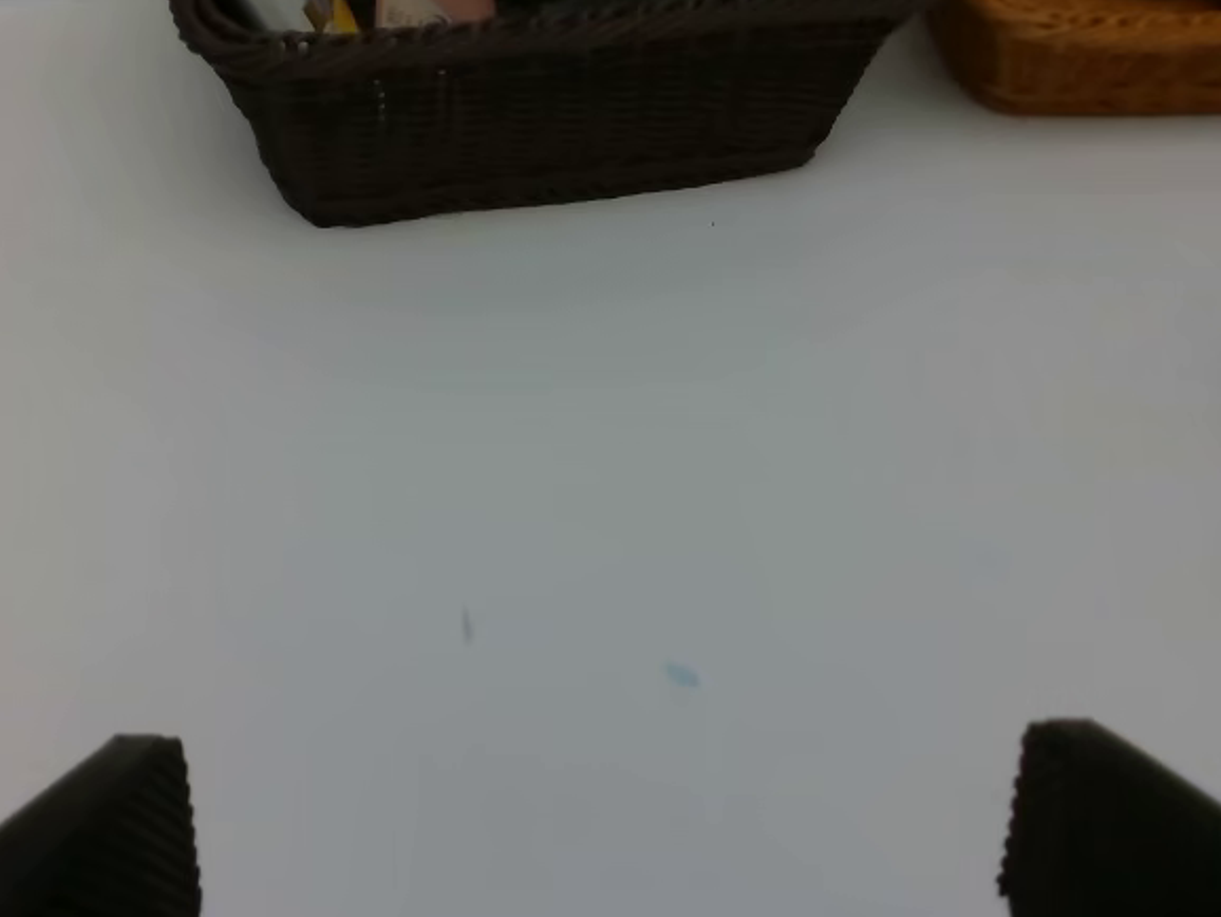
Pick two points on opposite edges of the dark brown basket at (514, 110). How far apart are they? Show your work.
True size ≈ 19.8 cm
Edges: (227, 84), (854, 84)
Size in pixels = 854 − 227 = 627 px
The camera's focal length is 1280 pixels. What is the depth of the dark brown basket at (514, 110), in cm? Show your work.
Distance from the camera = focal length × true size / size in pixels = 1280 × 19.8 / 627 = 40.4 cm
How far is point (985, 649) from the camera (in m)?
0.340
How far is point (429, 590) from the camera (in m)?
0.341
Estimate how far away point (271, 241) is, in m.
0.426
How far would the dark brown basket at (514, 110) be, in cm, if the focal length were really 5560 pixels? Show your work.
Distance from the camera = focal length × true size / size in pixels = 5560 × 19.8 / 627 = 175.6 cm
